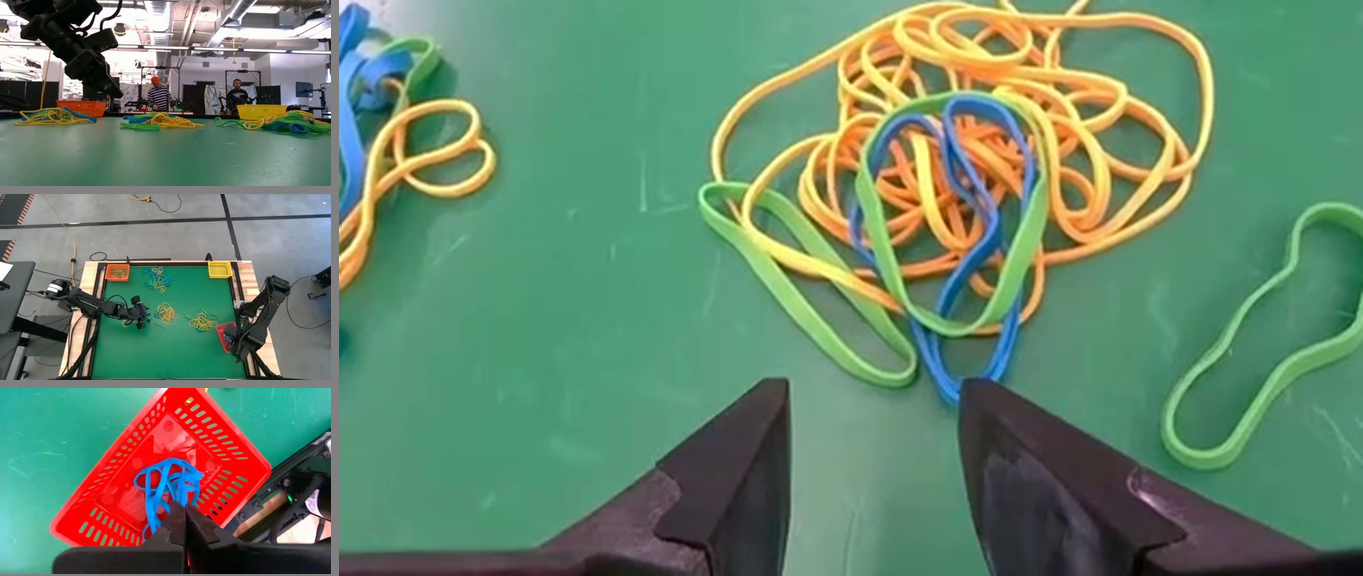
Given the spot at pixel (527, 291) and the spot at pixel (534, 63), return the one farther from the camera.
spot at pixel (534, 63)
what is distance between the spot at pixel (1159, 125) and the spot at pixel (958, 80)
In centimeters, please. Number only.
5.6
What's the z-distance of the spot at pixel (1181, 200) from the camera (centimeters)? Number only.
18.7
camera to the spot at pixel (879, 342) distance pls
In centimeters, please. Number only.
17.7
